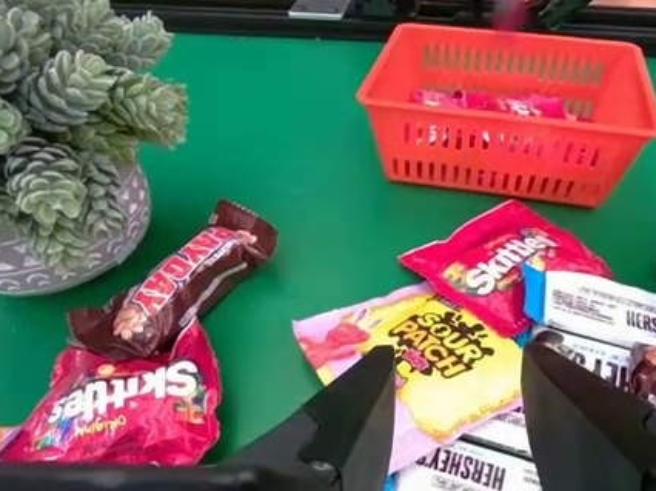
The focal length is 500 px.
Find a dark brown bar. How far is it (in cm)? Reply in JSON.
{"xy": [182, 280], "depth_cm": 21.7}
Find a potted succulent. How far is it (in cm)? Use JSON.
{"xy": [28, 140], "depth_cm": 16.2}
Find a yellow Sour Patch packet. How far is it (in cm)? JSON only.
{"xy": [428, 353], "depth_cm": 19.7}
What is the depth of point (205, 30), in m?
0.457
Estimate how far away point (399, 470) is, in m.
0.172
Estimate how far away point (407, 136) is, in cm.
26.7
